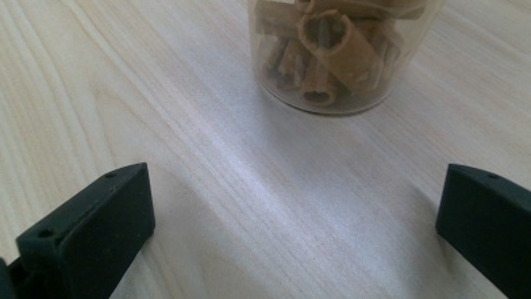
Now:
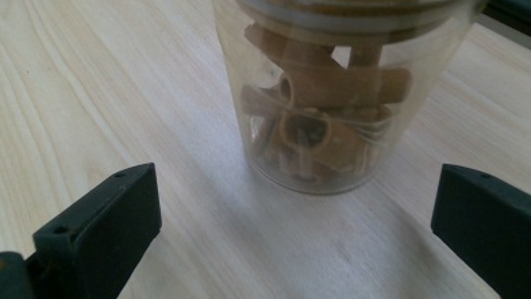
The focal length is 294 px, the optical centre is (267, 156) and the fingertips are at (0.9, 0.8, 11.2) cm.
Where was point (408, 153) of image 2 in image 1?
[417, 83]
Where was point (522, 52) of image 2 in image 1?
out of view
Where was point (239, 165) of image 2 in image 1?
[250, 89]
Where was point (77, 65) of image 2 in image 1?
out of view
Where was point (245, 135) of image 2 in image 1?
[257, 58]
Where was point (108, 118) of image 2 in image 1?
[114, 43]
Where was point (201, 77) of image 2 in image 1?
[210, 9]
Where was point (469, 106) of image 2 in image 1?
[477, 42]
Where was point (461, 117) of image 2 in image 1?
[469, 52]
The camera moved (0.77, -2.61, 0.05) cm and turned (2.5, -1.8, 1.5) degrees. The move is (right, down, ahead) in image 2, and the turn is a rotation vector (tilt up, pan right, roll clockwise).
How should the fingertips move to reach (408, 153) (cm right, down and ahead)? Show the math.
Same point in image 1: (417, 83)
Lens distortion: small
Without the rotation = (417, 83) rotated by (-2.5, 1.8, -1.5) degrees = (425, 91)
Disparity in y = 91 - 153 = -62 px
Pixels from centre = 91 - 156 = -65 px
Depth = (focal length × move down - pixels from centre × move ahead) / disparity = (294 × (-2.61) - (-65) × 0.05) / (-62) = (-767.34 - (-3.25)) / (-62) = -764.09 / (-62) = 12.3 cm
Right of the camera = (x - centre x) × depth / focal length = (408 - 267) × 12.3 / 294 = 5.9 cm
Down from the camera = (y - centre y) × depth / focal length = (153 - 156) × 12.3 / 294 = -0.1 cm
From the fingertips = (right, down, depth) - fingertips = (5.9, -0.1, 12.3) - (0.9, 0.8, 11.2) = (5.0, -0.9, 1.1) cm
Between the fingers? no
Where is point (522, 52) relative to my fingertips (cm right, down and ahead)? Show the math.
Same point in image 1: out of view, so can't triangulate
Depth by eye ≈ 14.7 cm
Right of the camera = (x - centre x) × depth / focal length = (522 - 267) × 14.7 / 294 = 12.8 cm
Down from the camera = (y - centre y) × depth / focal length = (52 - 156) × 14.7 / 294 = -5.2 cm
From the fingertips = (right, down, depth) - fingertips = (12.8, -5.2, 14.7) - (0.9, 0.8, 11.2) = (11.9, -6.0, 3.5) cm
Between the fingers? no
